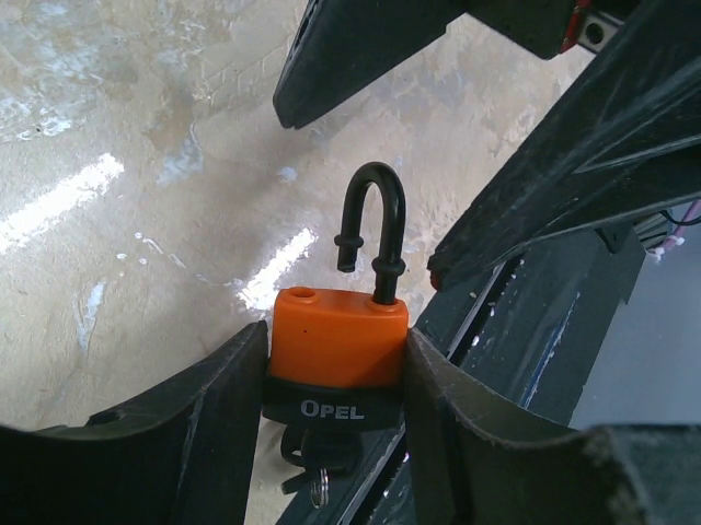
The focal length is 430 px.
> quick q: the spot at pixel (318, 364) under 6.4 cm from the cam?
no
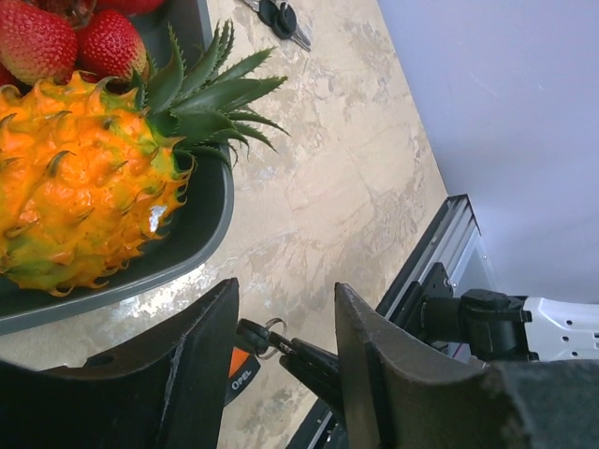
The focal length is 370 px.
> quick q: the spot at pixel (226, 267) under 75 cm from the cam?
yes
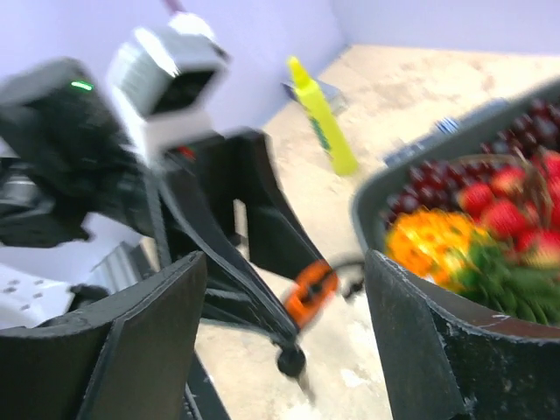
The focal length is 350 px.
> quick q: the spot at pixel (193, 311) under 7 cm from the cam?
no
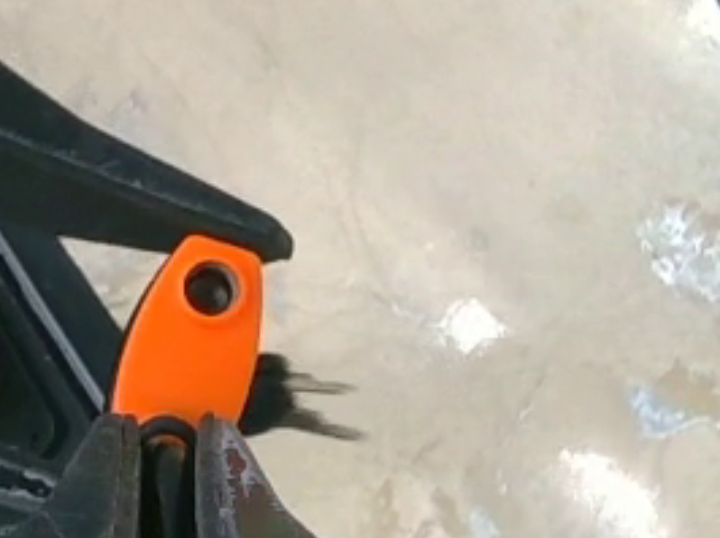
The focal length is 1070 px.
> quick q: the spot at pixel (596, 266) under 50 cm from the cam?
yes
